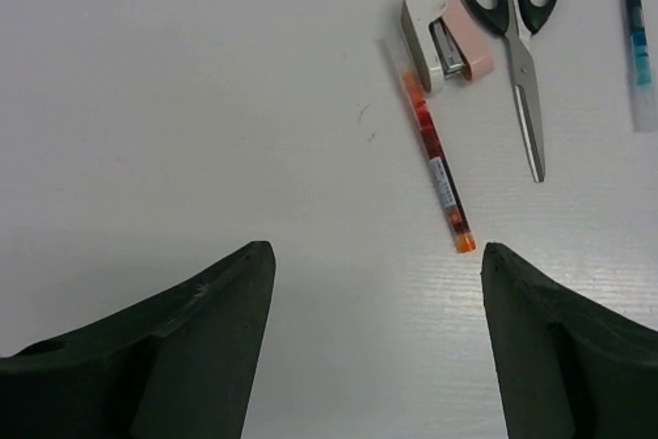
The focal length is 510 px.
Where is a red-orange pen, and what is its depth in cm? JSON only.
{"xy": [442, 178], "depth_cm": 29.7}
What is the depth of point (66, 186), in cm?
28.9
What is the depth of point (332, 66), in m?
0.315
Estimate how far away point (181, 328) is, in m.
0.087
